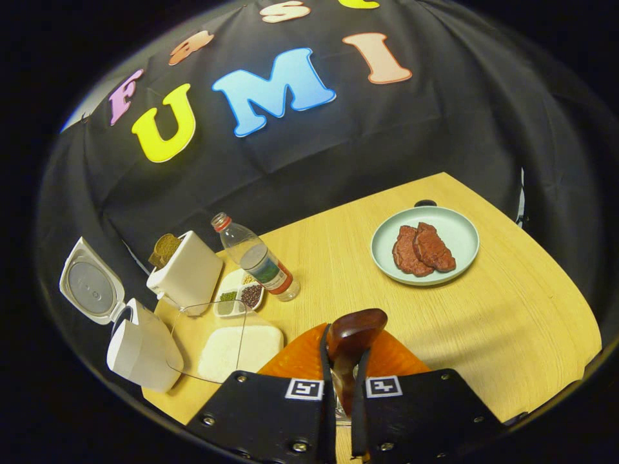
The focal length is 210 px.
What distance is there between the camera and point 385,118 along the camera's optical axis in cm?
53.5

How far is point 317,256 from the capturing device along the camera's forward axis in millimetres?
468

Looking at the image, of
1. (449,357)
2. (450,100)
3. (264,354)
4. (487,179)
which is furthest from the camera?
(487,179)

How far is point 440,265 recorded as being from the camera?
258mm

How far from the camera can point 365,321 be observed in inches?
3.45

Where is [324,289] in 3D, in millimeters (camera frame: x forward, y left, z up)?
(377, -26, -121)

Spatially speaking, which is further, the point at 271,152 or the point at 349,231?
the point at 271,152

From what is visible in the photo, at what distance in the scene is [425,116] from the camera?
1.653ft

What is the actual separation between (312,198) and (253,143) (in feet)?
0.980

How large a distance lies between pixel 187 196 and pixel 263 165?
0.341 meters

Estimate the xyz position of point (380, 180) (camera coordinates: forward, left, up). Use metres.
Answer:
(0.653, -0.235, 0.201)

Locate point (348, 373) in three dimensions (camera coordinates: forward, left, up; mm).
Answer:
(96, -19, -96)

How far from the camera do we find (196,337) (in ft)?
1.310

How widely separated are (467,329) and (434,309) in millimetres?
63

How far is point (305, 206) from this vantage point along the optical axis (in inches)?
28.44

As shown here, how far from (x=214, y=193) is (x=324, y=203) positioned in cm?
41.0

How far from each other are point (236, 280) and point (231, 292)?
42 millimetres

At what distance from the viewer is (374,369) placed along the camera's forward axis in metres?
0.076

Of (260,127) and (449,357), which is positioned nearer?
(449,357)

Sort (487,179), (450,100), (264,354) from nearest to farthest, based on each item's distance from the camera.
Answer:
(264,354), (450,100), (487,179)

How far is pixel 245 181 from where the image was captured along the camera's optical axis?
0.682m

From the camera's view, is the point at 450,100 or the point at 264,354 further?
the point at 450,100

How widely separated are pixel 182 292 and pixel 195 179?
0.467m
